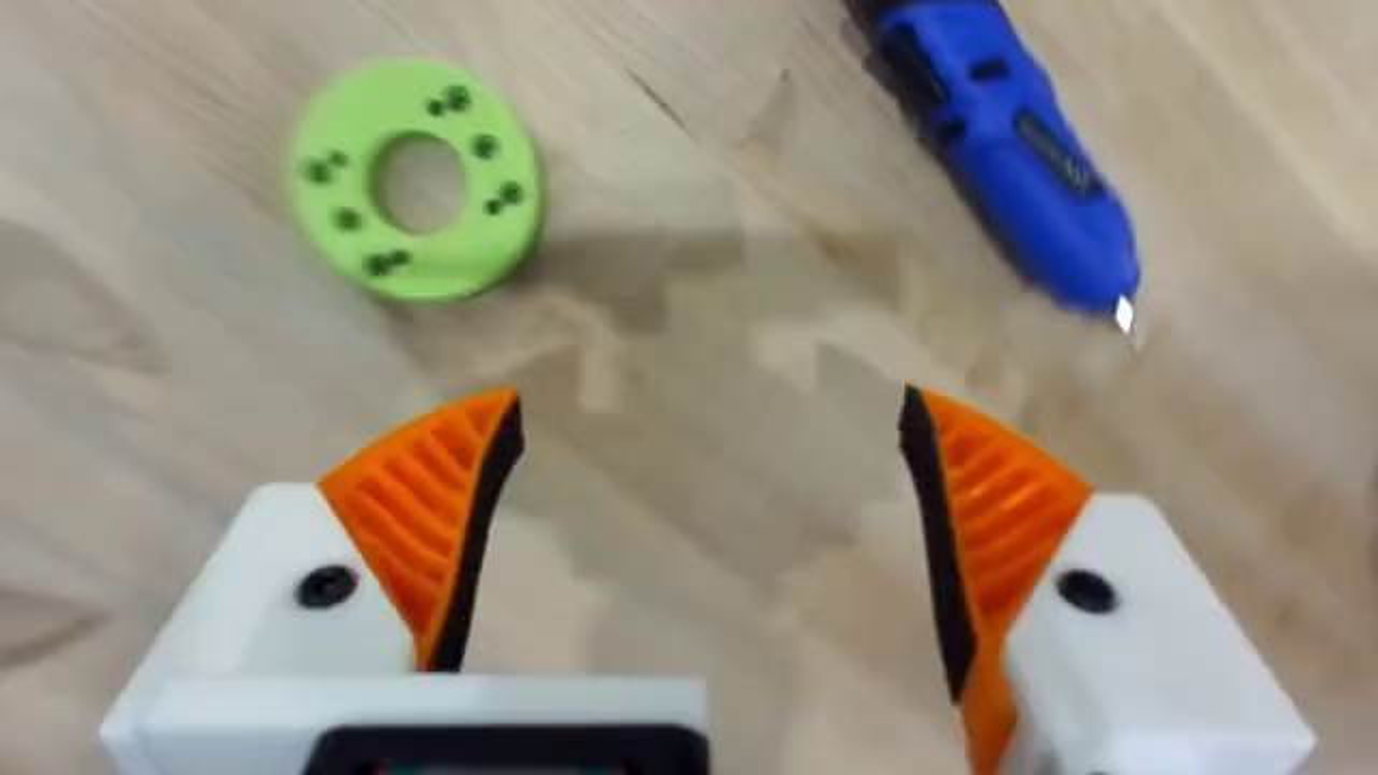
I'm curious how wide the green disc at (x=414, y=177) is. Round it. 0.09 m.
Between the green disc at (x=414, y=177) and the screwdriver at (x=1002, y=138), what's the distance? Round it. 0.23 m.
